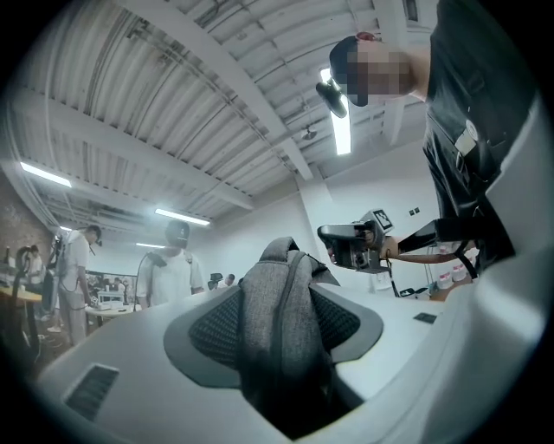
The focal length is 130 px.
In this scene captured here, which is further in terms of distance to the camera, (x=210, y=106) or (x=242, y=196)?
(x=242, y=196)

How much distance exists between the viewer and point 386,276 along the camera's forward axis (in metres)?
1.455

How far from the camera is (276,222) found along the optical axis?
9.843 ft

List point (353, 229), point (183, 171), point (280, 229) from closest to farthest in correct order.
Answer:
point (353, 229) → point (183, 171) → point (280, 229)

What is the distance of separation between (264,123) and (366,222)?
155.5cm

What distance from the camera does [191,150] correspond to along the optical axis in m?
1.721

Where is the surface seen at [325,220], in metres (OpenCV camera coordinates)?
(0.924, 0.020, 2.254)

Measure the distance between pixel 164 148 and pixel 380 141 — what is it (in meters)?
3.918

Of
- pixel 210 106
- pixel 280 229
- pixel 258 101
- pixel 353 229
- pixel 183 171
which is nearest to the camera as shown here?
pixel 353 229

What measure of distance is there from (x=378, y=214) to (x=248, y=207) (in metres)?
3.089

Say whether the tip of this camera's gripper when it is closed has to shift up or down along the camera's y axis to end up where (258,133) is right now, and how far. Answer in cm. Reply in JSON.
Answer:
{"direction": "up", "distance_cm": 131.3}

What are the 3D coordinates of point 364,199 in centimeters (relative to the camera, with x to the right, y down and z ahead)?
(167.8, -37.9, 210.5)

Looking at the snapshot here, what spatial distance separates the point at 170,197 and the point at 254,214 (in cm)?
207.9

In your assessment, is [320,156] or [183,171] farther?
[320,156]

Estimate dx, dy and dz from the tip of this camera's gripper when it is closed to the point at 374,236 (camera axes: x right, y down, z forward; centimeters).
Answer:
(19.1, -2.0, 11.0)

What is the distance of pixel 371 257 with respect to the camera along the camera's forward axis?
0.213m

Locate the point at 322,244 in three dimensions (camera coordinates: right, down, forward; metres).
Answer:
(0.850, 0.442, 2.171)

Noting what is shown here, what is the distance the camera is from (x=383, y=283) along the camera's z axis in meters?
1.460

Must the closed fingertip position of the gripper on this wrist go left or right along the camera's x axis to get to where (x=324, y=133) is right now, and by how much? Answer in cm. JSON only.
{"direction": "right", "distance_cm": 84.8}

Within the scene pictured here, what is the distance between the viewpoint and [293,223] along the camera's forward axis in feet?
9.223

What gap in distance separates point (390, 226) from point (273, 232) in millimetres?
2783

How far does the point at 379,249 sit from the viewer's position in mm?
215

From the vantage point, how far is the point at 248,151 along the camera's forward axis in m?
2.030

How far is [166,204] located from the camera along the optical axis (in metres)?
2.755

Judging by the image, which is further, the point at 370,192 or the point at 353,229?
the point at 370,192

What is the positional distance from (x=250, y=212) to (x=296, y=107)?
2.531 metres

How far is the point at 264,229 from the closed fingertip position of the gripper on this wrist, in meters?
3.015
